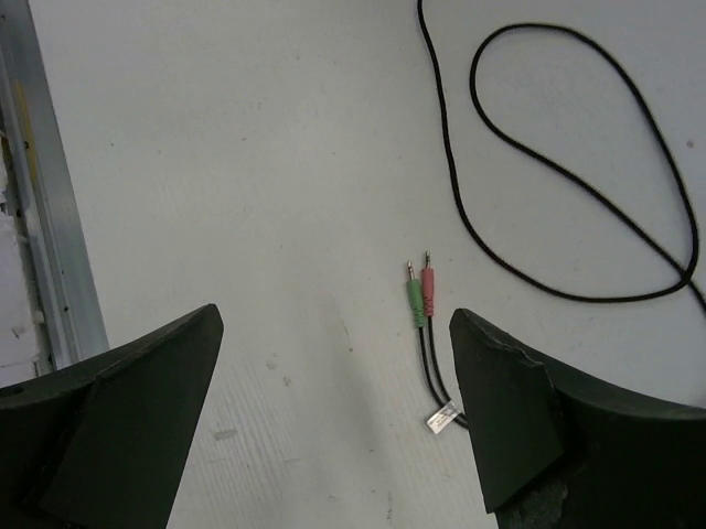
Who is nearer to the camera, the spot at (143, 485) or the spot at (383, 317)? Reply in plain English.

Looking at the spot at (143, 485) and the spot at (383, 317), the camera sits closer to the spot at (143, 485).

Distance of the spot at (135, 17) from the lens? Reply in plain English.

Seen from the camera, the spot at (135, 17) lies at a depth of 372mm.

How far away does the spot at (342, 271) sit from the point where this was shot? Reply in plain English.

The camera is separated from the spot at (342, 271) by 315mm.

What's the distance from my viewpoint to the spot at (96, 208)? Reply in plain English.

From the viewpoint of this photo, the spot at (96, 208) is 322mm away.

